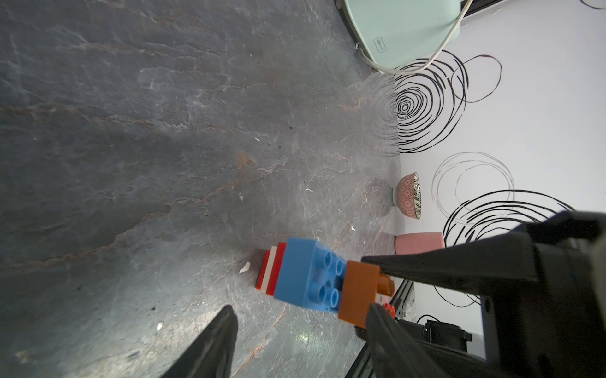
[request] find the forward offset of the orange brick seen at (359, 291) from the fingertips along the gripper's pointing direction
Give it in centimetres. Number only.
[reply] 2.1
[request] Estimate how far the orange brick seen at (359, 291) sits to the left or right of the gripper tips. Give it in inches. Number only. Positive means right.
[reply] +1.3
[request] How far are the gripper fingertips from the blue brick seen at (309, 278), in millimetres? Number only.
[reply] 17
